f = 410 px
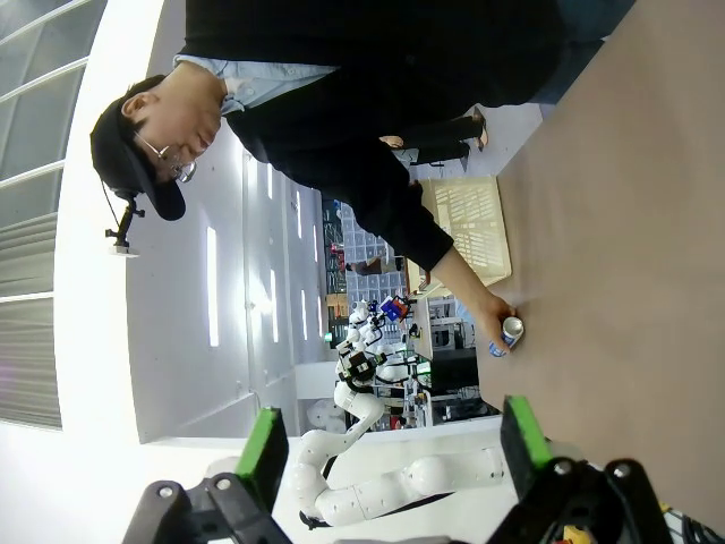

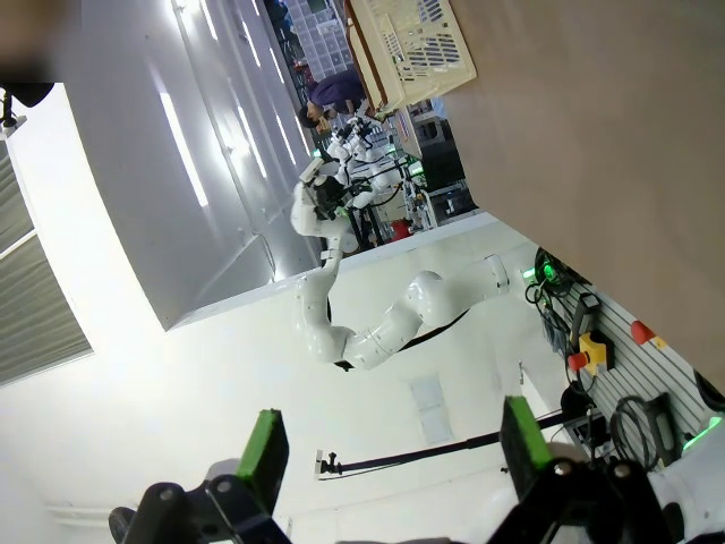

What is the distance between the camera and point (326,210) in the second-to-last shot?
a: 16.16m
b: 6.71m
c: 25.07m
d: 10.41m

b

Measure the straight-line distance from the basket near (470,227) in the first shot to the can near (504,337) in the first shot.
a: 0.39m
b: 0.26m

b

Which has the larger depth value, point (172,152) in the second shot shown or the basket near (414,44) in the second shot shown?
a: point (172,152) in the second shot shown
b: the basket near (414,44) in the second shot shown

a

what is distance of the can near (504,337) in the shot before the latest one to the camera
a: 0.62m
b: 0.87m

b

